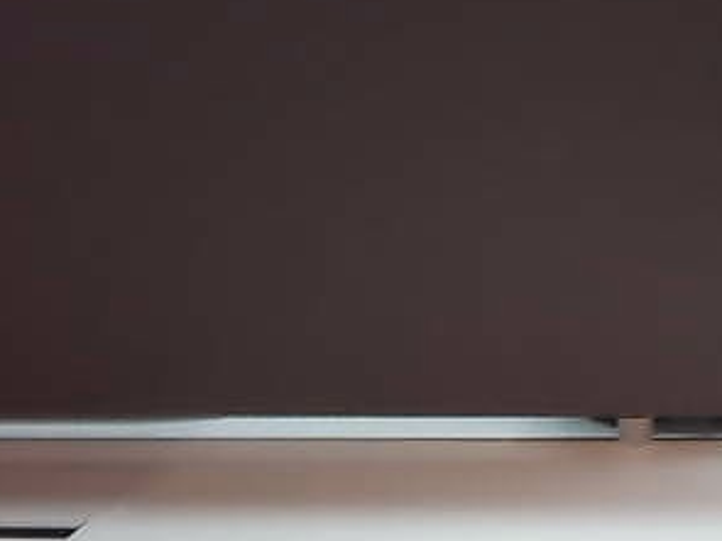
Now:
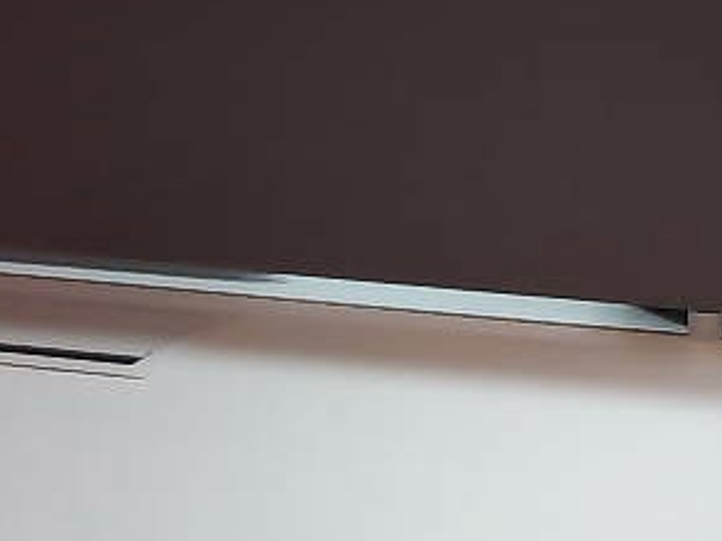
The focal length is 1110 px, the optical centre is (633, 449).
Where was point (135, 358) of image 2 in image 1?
[71, 529]
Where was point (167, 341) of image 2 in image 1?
[105, 503]
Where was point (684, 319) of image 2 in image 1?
[613, 423]
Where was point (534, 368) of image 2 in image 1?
[468, 496]
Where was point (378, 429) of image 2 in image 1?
out of view
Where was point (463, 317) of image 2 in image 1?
[398, 441]
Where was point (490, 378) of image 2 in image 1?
[425, 512]
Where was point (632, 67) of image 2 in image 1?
[533, 198]
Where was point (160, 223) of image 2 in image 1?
[90, 380]
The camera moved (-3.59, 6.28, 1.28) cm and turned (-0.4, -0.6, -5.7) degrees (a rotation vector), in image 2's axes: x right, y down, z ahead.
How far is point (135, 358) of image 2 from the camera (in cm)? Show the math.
Same point in image 1: (71, 529)
Lens distortion: small
With the camera's turn undone = (71, 529) rotated by (0.4, 0.6, 5.7) degrees = (81, 466)
Shift in y = 466 - 358 = 108 px
Pixels from centre = 466 - 449 = 17 px
Depth = (focal length * move down - pixels from centre * move ahead) / shift = (1110 * 6.28 - 17 * 1.28) / 108 = (6970.8 - 21.76) / 108 = 6949.04 / 108 = 64.3 cm
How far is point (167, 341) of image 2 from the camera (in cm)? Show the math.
Same point in image 1: (105, 503)
Lens distortion: small
With the camera's turn undone = (105, 503) rotated by (0.4, 0.6, 5.7) degrees = (117, 443)
Shift in y = 443 - 341 = 102 px
Pixels from centre = 443 - 449 = -6 px
Depth = (focal length * move down - pixels from centre * move ahead) / shift = (1110 * 6.28 - (-6) * 1.28) / 102 = (6970.8 - (-7.68)) / 102 = 6978.48 / 102 = 68.4 cm
